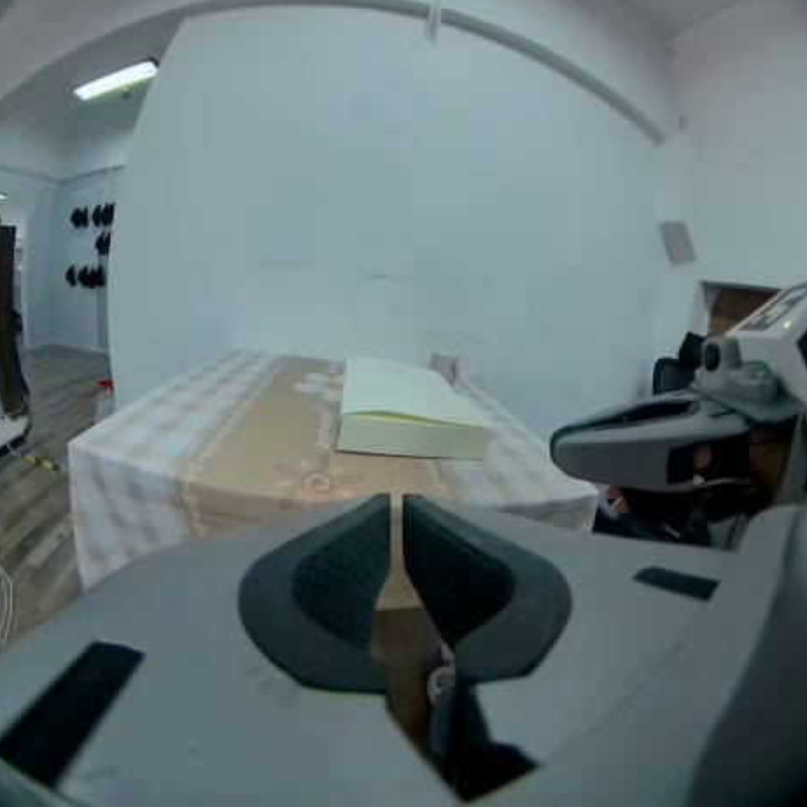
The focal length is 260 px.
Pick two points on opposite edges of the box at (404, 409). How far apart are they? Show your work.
Physical span ≈ 23.8 cm
Opposite edges: (339, 403), (486, 417)
Span in pixels = √((486 − 339)² + (417 − 403)²) = 148 px
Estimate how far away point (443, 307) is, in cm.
82.9
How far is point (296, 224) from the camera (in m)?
0.713
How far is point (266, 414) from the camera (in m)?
0.435
